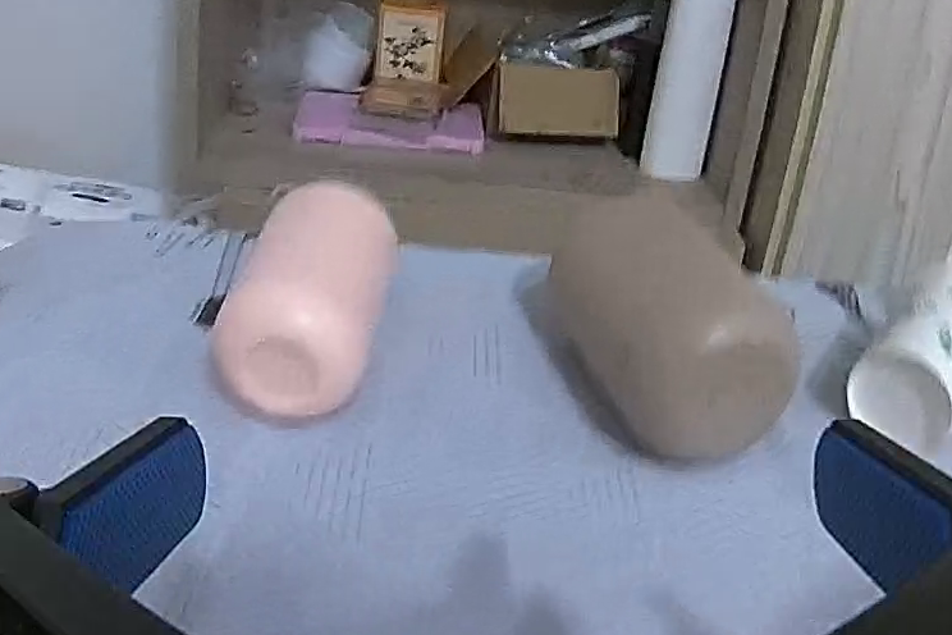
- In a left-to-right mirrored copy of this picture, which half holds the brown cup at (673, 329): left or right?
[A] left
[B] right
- A
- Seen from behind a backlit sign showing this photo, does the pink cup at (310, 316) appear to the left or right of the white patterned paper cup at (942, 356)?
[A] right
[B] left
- A
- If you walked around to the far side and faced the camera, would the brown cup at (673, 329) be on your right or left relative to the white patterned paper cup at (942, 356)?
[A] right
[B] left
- A
